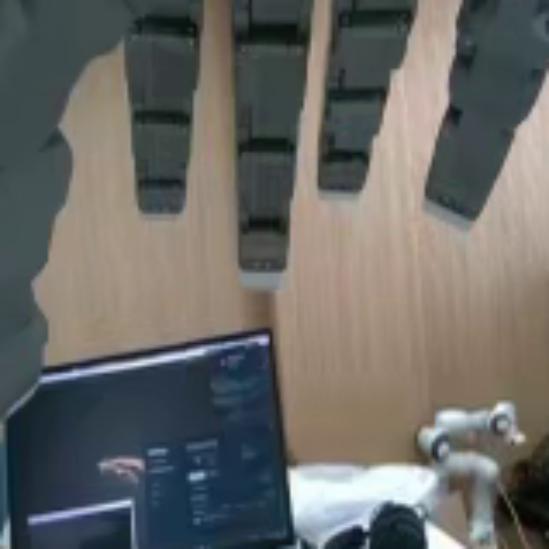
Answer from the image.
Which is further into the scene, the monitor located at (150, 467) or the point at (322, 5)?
The point at (322, 5).

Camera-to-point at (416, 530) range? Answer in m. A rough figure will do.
0.9 m.

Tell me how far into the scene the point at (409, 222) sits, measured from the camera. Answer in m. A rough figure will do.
2.8 m.

